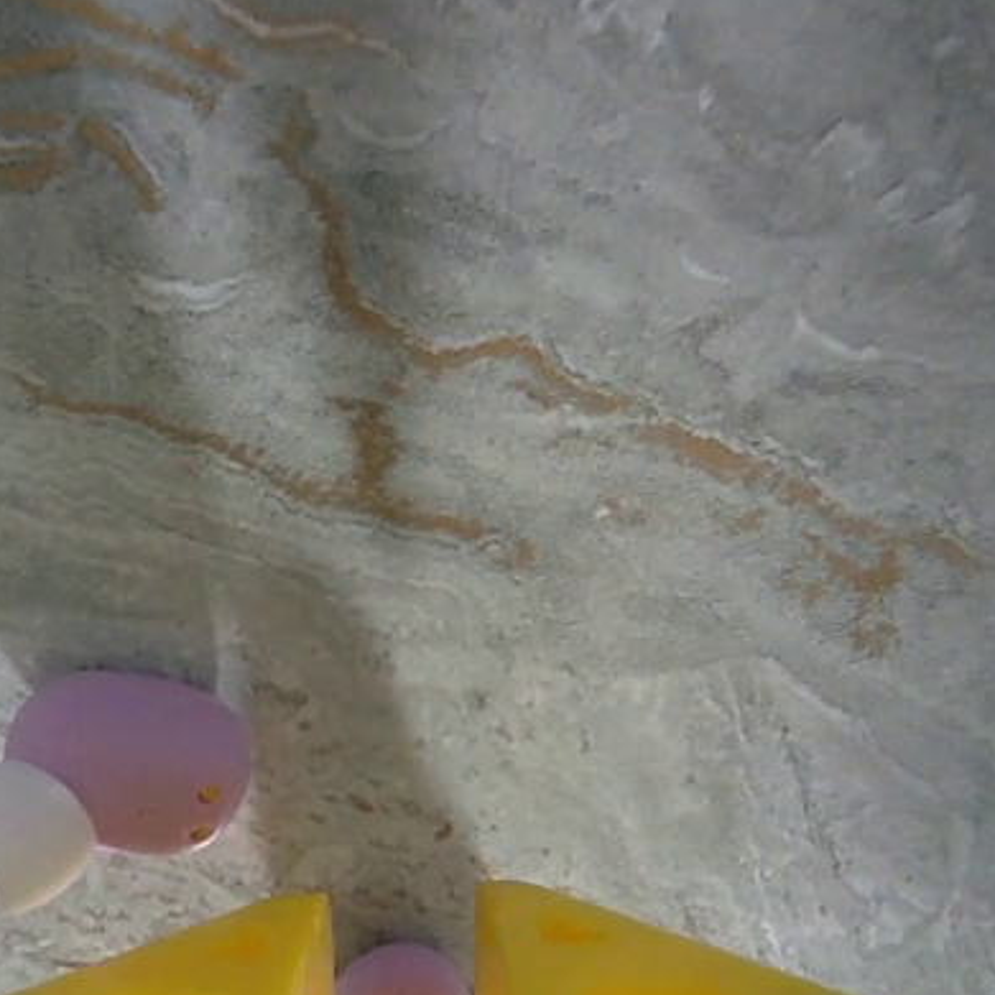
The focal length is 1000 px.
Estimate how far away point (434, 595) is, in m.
0.095
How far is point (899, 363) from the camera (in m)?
0.091
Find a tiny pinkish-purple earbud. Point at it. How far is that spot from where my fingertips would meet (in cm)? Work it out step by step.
Where the fingertips would meet: at (407, 937), depth ~ 9.3 cm
Tiny pinkish-purple earbud: at (118, 761), depth ~ 8.3 cm
Ahead = object depth - fingertip depth = 8.3 - 9.3 = -1.0 cm
Right of the fingertips ~ -2.4 cm
Down from the fingertips ~ -1.9 cm
Distance = sqrt(ahead**2 + right**2 + down**2) = sqrt((-1.0)**2 + (-2.4)**2 + (-1.9)**2) = 3.2 cm
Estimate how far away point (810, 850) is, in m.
0.109
